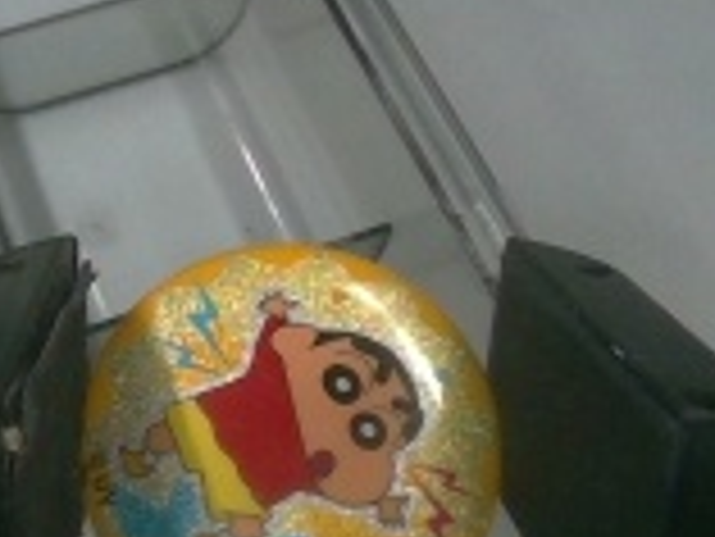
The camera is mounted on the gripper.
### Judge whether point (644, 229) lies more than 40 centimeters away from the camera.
Nope.

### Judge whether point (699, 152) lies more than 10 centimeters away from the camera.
Yep.

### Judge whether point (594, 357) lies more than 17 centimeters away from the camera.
Nope.

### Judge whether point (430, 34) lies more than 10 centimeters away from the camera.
Yep.

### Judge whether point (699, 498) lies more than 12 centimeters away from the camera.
Nope.

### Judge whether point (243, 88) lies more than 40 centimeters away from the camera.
Nope.

